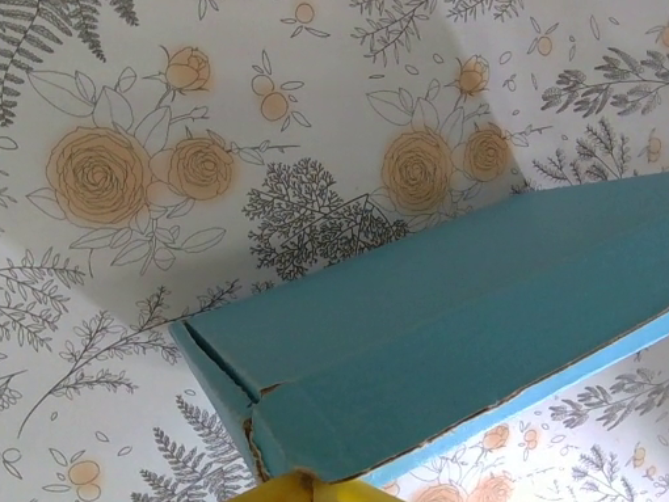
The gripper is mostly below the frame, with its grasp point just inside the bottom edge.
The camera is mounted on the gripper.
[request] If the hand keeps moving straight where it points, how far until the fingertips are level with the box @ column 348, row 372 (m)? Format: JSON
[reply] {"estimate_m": 0.033}
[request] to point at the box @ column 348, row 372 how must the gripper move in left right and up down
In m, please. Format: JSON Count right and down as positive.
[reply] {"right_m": 0.008, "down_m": -0.006}
